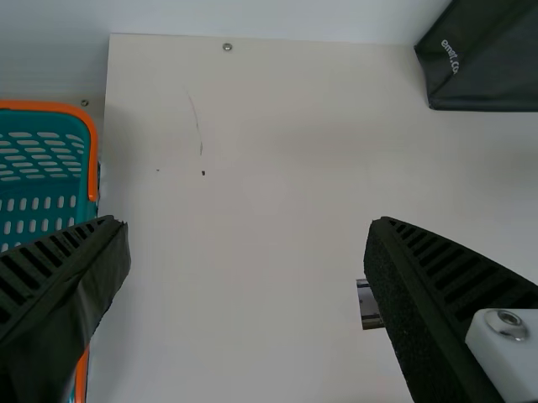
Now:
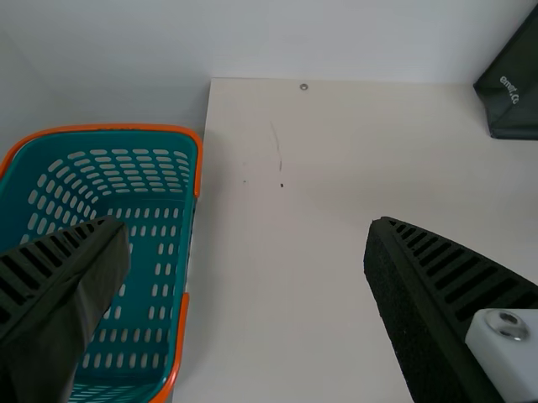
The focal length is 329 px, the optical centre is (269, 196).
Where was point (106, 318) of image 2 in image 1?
hidden
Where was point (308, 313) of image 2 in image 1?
[236, 320]
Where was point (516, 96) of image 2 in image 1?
[456, 64]
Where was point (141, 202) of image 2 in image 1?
[39, 190]
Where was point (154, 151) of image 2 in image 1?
[39, 134]
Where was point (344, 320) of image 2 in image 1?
[276, 323]
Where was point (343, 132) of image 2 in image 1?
[274, 104]
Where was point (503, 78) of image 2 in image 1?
[444, 42]
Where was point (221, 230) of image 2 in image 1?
[132, 232]
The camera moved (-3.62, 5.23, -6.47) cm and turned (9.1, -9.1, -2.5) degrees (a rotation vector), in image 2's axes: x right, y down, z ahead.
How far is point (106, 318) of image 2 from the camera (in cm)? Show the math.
In image 1: hidden, so can't triangulate
Depth ~ 54.4 cm
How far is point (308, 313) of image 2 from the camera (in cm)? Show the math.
In image 1: (236, 320)
Lens distortion: small
Without the rotation = (236, 320) rotated by (-9.1, 9.1, 2.5) degrees = (281, 383)
Disparity in y = 383 - 313 = 70 px
Pixels from centre = 383 - 196 = 187 px
Depth = (focal length * move down - pixels from centre * move ahead) / disparity = (329 * 5.23 - 187 * (-6.47)) / 70 = (1720.67 - (-1209.89)) / 70 = 2930.56 / 70 = 41.9 cm
